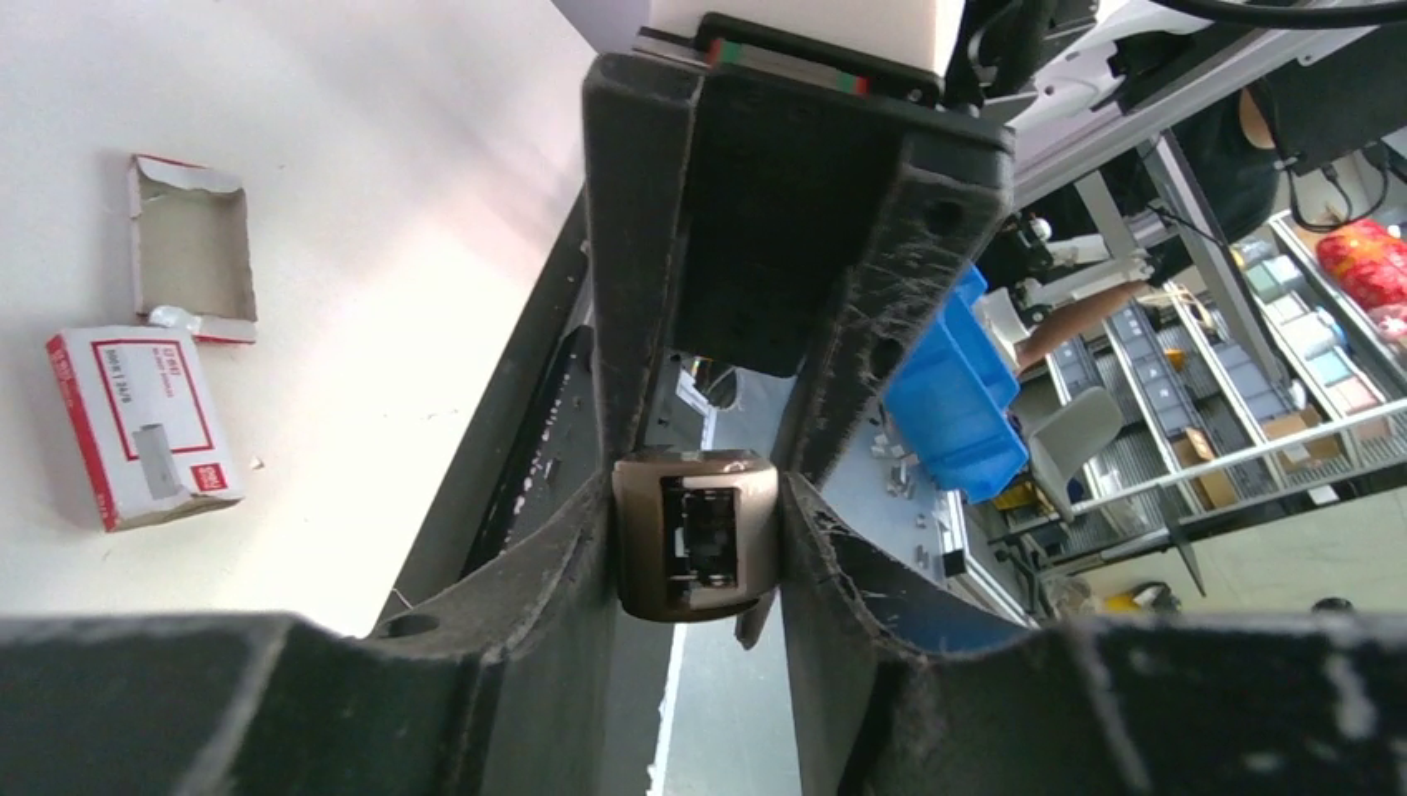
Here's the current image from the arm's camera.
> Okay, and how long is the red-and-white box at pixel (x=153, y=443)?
2.7 inches
